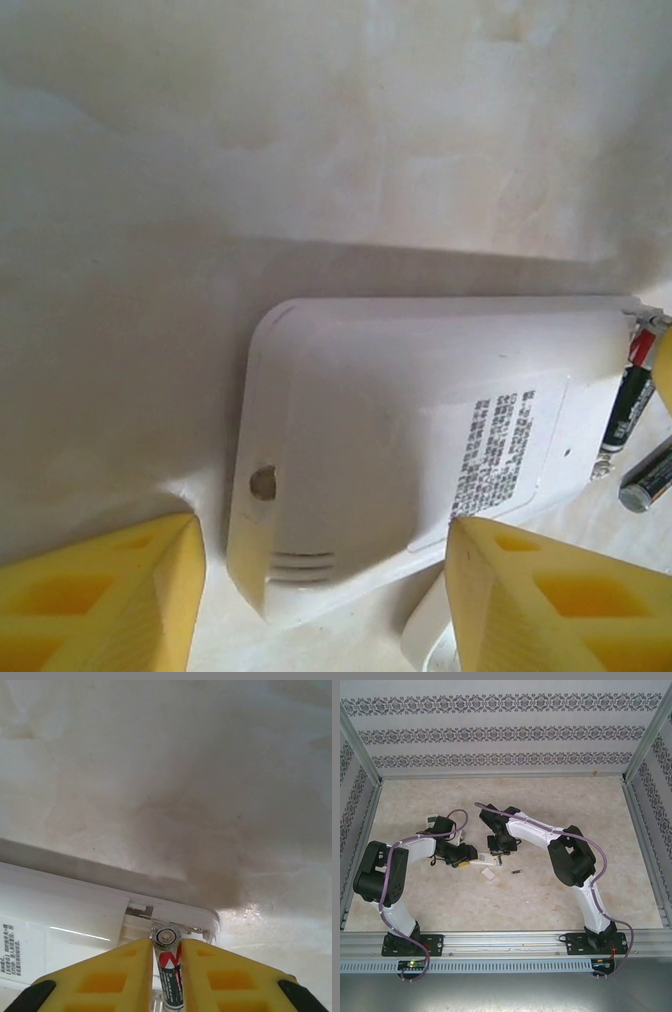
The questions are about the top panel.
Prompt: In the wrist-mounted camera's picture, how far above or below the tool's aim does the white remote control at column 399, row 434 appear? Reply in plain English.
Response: Looks like 0.020 meters up.

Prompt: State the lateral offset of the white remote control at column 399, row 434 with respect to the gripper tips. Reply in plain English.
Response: Maybe 0.012 meters to the right.

